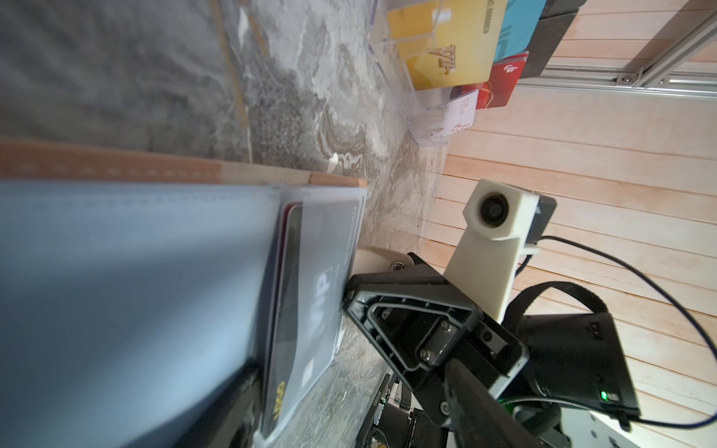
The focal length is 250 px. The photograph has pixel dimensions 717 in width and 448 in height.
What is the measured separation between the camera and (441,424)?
0.15 m

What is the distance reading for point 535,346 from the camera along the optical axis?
0.20 m

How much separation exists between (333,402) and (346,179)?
0.620ft

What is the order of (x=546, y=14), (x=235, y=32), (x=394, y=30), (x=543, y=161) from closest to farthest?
1. (x=235, y=32)
2. (x=394, y=30)
3. (x=546, y=14)
4. (x=543, y=161)

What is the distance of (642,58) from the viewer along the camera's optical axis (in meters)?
0.57

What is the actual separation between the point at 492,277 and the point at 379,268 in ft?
0.23

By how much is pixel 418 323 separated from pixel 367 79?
0.14m

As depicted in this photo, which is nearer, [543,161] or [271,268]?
[271,268]

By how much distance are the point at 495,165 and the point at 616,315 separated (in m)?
0.45

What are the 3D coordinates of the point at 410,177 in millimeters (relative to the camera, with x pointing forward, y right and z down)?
(295, 58, -49)

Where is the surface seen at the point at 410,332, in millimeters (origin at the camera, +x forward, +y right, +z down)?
(161, 32, 64)

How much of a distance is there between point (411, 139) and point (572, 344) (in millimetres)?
201

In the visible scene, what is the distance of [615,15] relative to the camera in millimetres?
501

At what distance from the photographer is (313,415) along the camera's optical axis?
0.587ft

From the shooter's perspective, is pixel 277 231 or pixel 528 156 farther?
pixel 528 156

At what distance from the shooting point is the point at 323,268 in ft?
0.39

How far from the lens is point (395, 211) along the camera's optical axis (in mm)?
268

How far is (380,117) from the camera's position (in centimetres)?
16.4

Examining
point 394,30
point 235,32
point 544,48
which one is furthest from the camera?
point 544,48

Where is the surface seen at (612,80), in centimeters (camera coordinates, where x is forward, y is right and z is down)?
(62.1, 59.4, -31.4)

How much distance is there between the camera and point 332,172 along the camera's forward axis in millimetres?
122

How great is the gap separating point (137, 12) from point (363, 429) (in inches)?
20.64

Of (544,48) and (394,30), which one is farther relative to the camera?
(544,48)
